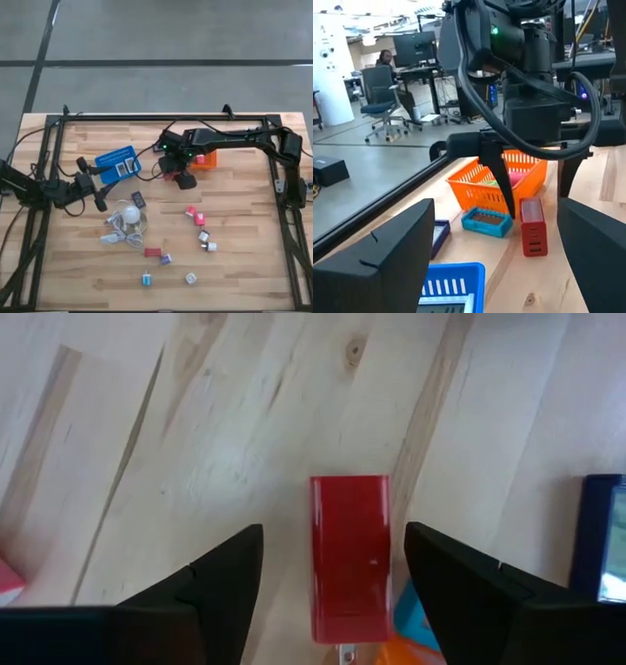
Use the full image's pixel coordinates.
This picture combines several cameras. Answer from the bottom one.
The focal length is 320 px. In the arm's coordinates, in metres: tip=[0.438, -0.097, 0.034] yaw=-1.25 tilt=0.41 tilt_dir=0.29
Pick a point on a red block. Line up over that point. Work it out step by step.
Red block: at (351, 558)
Spot straight below the gripper: (342, 542)
Offset right in the picture ≈ 0.003 m
Offset up in the picture ≈ -0.005 m
Picture right, in the arm's axes = (cos(yaw), sin(yaw)) = (cos(-1.25), sin(-1.25)) = (0.315, -0.949)
Picture up, in the arm's axes = (-sin(yaw), cos(yaw)) = (0.949, 0.315)
Move = offset right * picture right + offset up * picture up = 0.003 * (0.315, -0.949) + (-0.005) * (0.949, 0.315) = (-0.004, -0.004) m
Goal = tip + move = (0.438, -0.097) + (-0.004, -0.004) = (0.434, -0.101) m
Distance to move = sqrt((-0.004)^2 + (-0.004)^2) = 0.006 m
Lined up before moving (within 0.02 m)? 0.006 < 0.02, so yes
